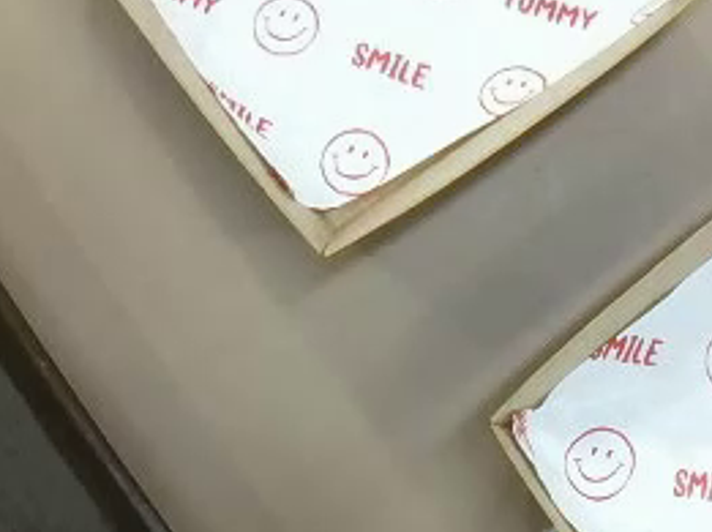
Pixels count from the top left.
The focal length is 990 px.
* **real distance pixel (555,178) to pixel (383,413) (mm):** 75
* **estimated depth of pixel (383,413) (mm):** 246
* **sensor-to-pixel (495,99) distance (mm):** 255
* **pixel (448,293) range from camera (mm):** 251
* **pixel (519,205) z-depth (mm):** 254
* **depth reading for pixel (208,145) (mm):** 259
* **pixel (555,178) camera depth (mm):** 255
